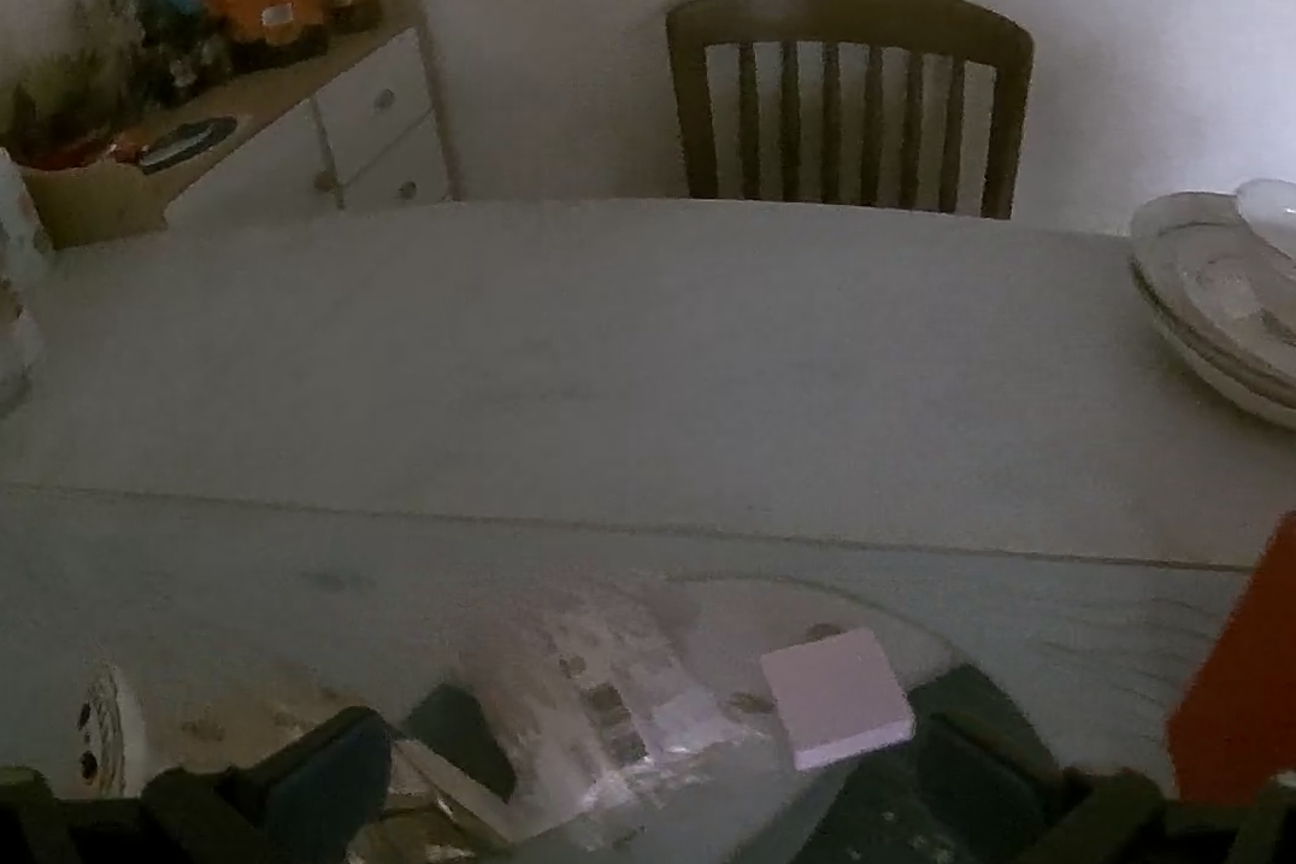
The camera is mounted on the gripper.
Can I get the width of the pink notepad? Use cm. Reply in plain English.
Measured across, the pink notepad comes to 4.3 centimeters.

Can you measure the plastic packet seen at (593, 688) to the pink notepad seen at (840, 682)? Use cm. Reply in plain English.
The pink notepad lies at a distance from the plastic packet of about 8.8 centimeters.

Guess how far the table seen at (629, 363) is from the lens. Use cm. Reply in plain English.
The camera is separated from the table by 46.4 centimeters.

